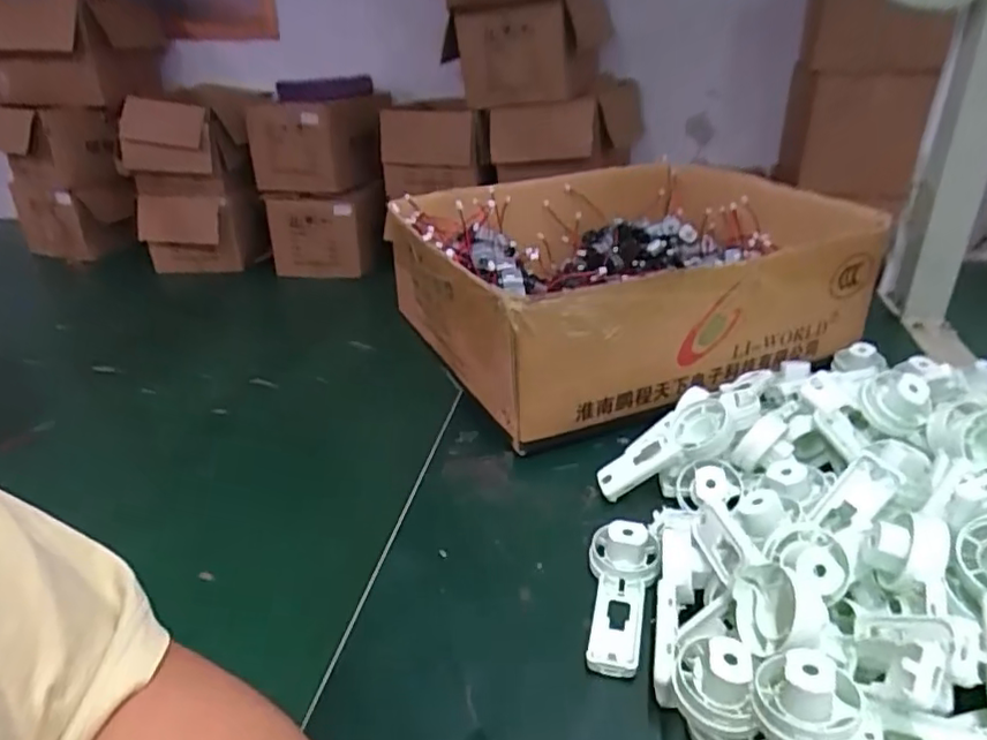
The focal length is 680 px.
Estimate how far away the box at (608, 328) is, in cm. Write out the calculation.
Opposite edges: (400, 310), (893, 221)
Actual span: about 47.6 cm
Span in the image = sqrt((893 - 400)^2 + (310 - 221)^2) = 501 px
Depth = focal length * actual span / span in the image = 680 * 47.6 / 501 = 64.6 cm
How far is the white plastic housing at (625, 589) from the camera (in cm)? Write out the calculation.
Opposite edges: (625, 519), (620, 679)
Actual span: about 8.5 cm
Span in the image = sqrt((625 - 620)^2 + (679 - 519)^2) = 160 px
Depth = focal length * actual span / span in the image = 680 * 8.5 / 160 = 36.1 cm
